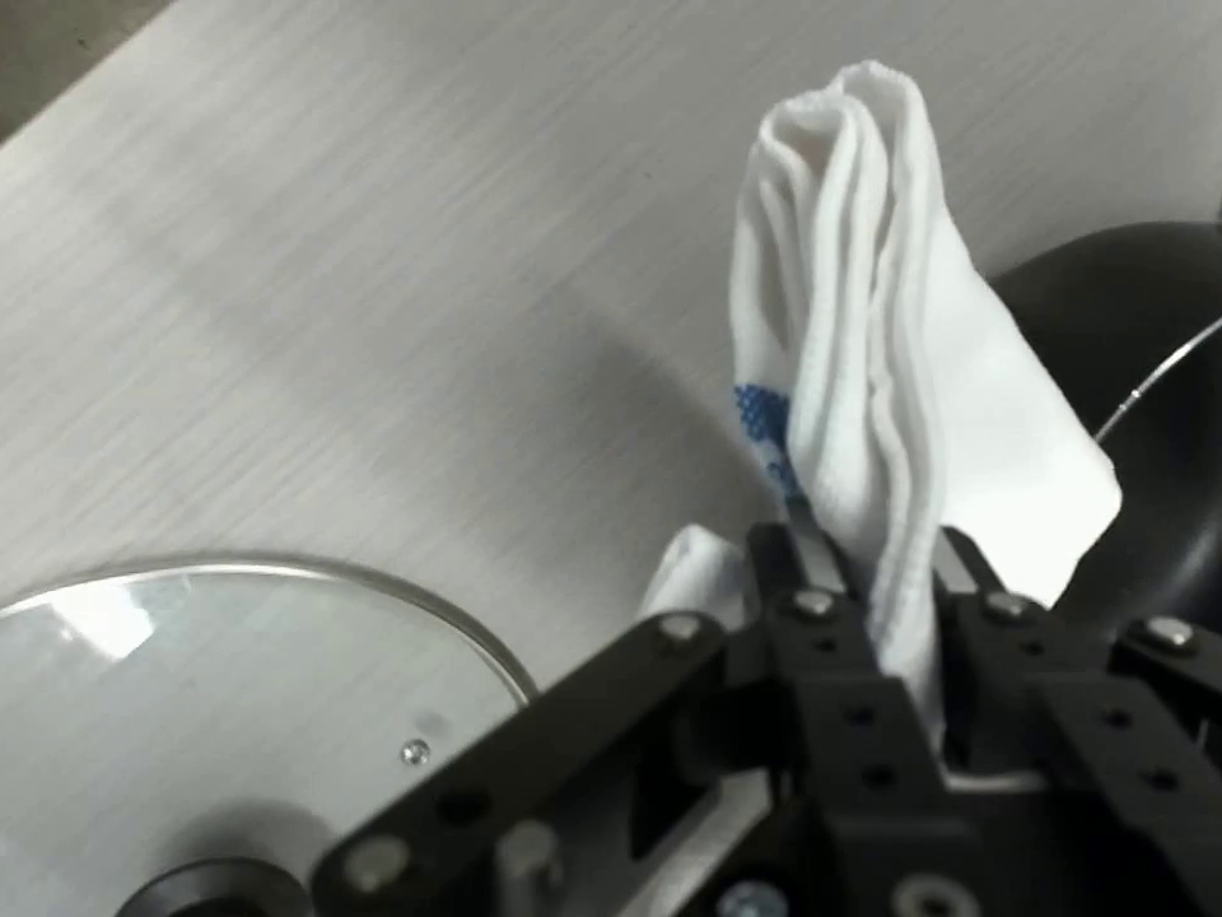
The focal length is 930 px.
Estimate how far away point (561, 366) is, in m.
0.311
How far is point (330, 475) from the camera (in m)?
0.296
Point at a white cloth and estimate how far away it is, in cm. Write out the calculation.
Location: (908, 418)
Edge pixels: (762, 458), (1016, 327)
Apparent size = √((1016 − 762)² + (458 − 327)²) = 286 px
Physical size ≈ 5.1 cm
Depth = focal length × physical size / apparent size = 930 × 5.1 / 286 = 16.6 cm
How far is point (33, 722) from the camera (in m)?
0.287
